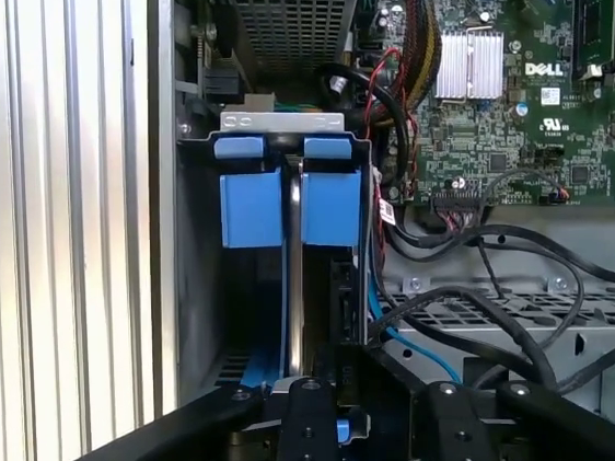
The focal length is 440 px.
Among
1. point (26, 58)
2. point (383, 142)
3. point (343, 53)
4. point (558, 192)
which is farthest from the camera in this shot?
point (26, 58)

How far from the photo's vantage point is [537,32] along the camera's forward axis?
287 millimetres

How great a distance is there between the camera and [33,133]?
30.5cm

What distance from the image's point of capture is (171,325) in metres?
0.148

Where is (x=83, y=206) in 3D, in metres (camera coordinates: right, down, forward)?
(-0.159, -0.017, 0.309)

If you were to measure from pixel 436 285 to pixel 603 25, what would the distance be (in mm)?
198

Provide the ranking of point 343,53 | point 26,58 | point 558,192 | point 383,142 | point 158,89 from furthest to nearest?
point 26,58, point 558,192, point 383,142, point 343,53, point 158,89

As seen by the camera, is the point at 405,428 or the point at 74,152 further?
the point at 74,152

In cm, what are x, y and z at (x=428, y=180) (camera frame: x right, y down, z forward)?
(8.2, -3.4, 29.1)

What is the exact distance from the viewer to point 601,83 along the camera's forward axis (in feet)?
0.933

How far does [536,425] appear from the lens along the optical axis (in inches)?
3.77

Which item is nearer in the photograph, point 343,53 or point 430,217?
point 343,53

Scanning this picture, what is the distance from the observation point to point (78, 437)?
315mm

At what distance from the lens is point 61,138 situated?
0.306 meters

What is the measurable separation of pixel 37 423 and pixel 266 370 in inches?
8.45

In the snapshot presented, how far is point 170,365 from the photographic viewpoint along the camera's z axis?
149 mm

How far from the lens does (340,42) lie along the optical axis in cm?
21.8

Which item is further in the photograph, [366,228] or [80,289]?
[80,289]

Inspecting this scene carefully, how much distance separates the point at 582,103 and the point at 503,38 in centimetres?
7.1

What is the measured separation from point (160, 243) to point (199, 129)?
4.6cm

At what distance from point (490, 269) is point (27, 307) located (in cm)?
32.8

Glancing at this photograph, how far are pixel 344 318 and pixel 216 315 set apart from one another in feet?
0.282

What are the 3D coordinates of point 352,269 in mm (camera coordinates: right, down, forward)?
(17, 15, 163)
